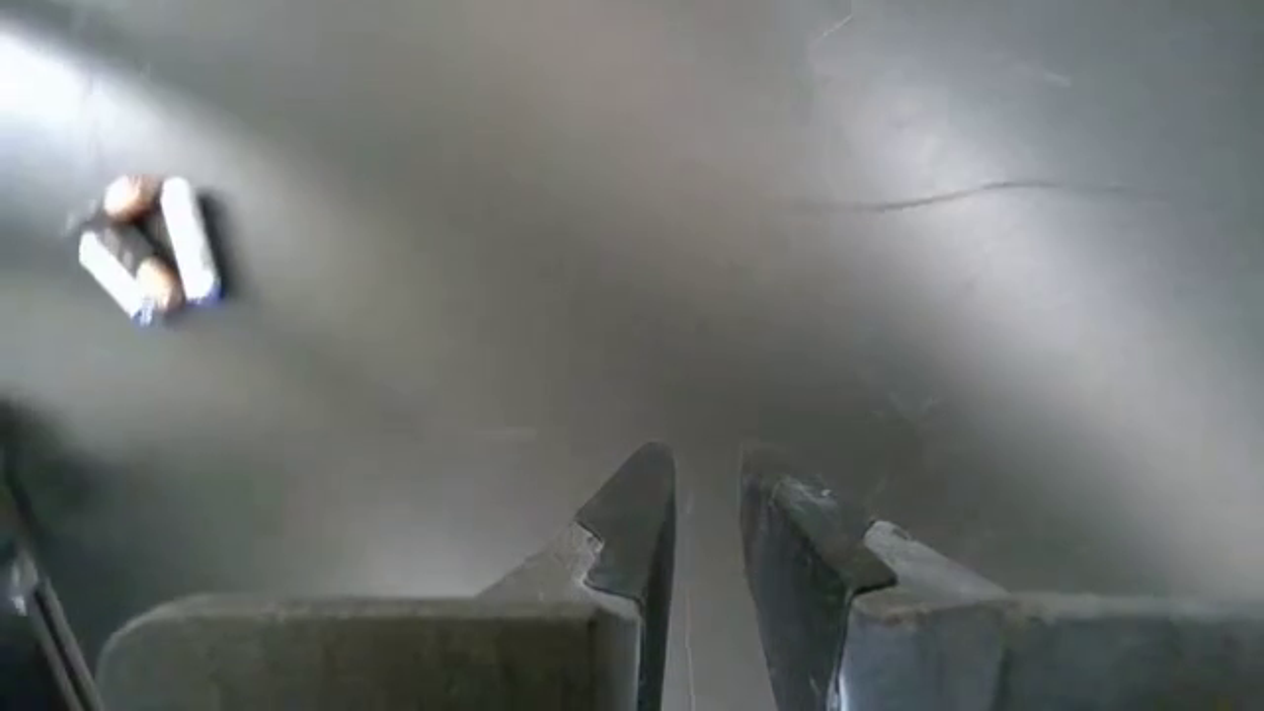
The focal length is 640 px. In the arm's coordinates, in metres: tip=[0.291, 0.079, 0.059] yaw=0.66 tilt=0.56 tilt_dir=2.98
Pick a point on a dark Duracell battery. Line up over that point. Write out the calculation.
Dark Duracell battery: at (121, 259)
Going straight down, the gripper lands at: (769, 438)
Gap right in the picture ≈ -0.236 m
Gap up in the picture ≈ 0.060 m
Picture right, in the arm's axes = (cos(yaw), sin(yaw)) = (cos(0.66), sin(0.66)) = (0.790, 0.613)
Picture up, in the arm's axes = (-sin(yaw), cos(yaw)) = (-0.613, 0.790)
Move = gap right · picture right + gap up · picture up = -0.236 · (0.790, 0.613) + 0.060 · (-0.613, 0.790) = (-0.223, -0.097) m
New position = tip + move = (0.291, 0.079) + (-0.223, -0.097) = (0.068, -0.018) m
Length of the move = √((-0.223)² + (-0.097)²) = 0.243 m
Lined up to begin with (within 0.02 m)? 0.243 ≥ 0.02, so no
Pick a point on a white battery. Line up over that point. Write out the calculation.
White battery: at (178, 198)
Going straight down, the gripper lands at: (769, 438)
Gap right in the picture ≈ -0.211 m
Gap up in the picture ≈ 0.082 m
Picture right, in the arm's axes = (cos(yaw), sin(yaw)) = (cos(0.66), sin(0.66)) = (0.790, 0.613)
Picture up, in the arm's axes = (-sin(yaw), cos(yaw)) = (-0.613, 0.790)
Move = gap right · picture right + gap up · picture up = -0.211 · (0.790, 0.613) + 0.082 · (-0.613, 0.790) = (-0.217, -0.065) m
New position = tip + move = (0.291, 0.079) + (-0.217, -0.065) = (0.074, 0.014) m
Length of the move = √((-0.217)² + (-0.065)²) = 0.227 m
Lined up to begin with (within 0.02 m)? 0.227 ≥ 0.02, so no
